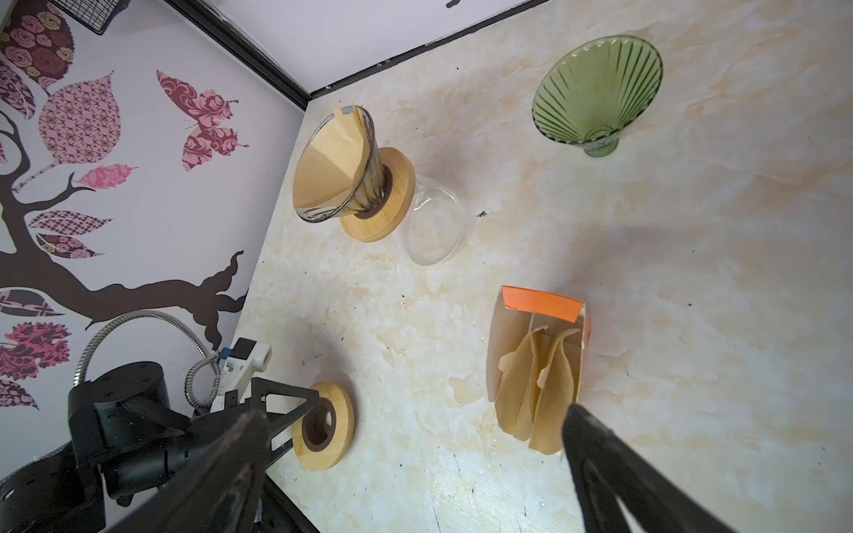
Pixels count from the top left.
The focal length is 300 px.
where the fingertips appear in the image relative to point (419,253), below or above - below
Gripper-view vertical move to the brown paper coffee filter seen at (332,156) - up
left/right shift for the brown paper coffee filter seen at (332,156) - left 8.1 centimeters
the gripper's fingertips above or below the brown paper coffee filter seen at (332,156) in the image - below
